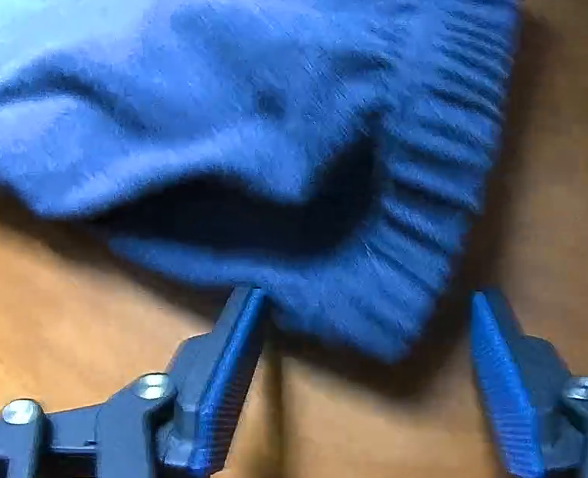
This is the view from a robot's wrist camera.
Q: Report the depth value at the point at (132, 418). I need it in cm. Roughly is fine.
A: 7 cm
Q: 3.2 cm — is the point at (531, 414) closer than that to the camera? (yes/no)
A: no
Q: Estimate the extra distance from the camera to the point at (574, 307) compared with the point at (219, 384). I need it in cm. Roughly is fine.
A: 3 cm
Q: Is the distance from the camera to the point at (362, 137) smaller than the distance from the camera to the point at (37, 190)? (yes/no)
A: yes
